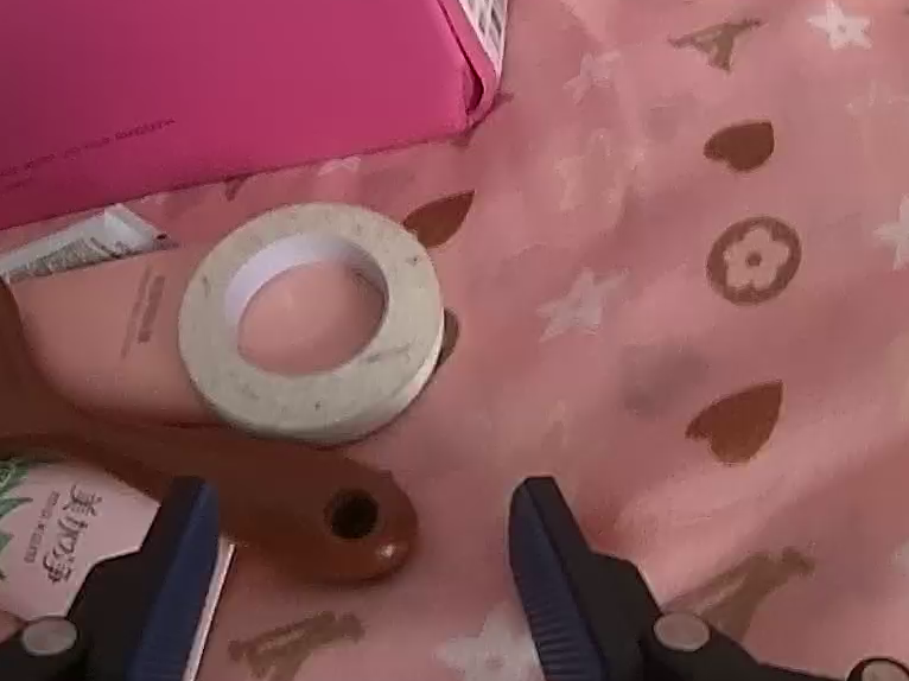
<question>Which vertical direction in the image is the brown comb at (326, 517) from the white tape roll at (339, 405)? Answer up or down.</question>
<answer>down</answer>
<question>If the fingers spread to 5.6 in, is the white tape roll at (339, 405) too wide for them?</question>
<answer>no</answer>
